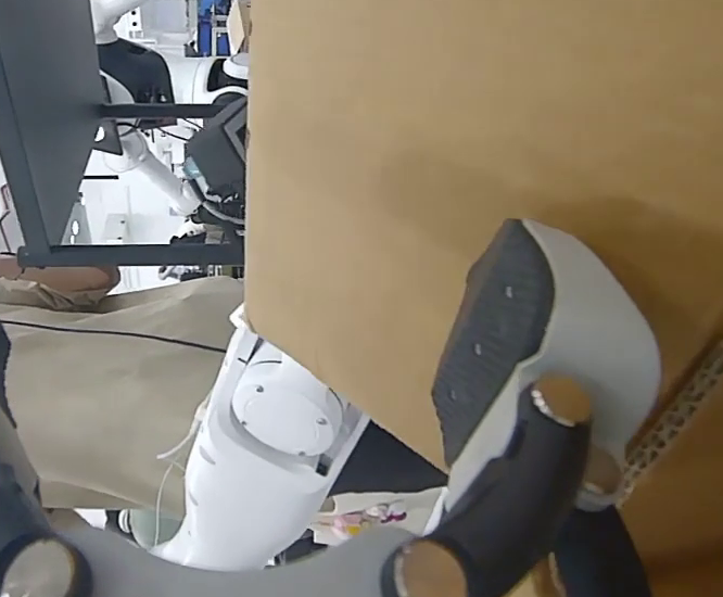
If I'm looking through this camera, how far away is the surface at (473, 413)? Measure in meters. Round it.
0.09 meters
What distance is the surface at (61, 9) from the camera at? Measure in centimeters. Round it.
48 centimeters
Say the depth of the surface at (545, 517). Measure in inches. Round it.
3 inches
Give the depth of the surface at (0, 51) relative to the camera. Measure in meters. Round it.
0.35 meters
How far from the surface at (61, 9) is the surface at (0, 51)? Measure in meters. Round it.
0.18 meters
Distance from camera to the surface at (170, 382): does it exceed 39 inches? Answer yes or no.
no
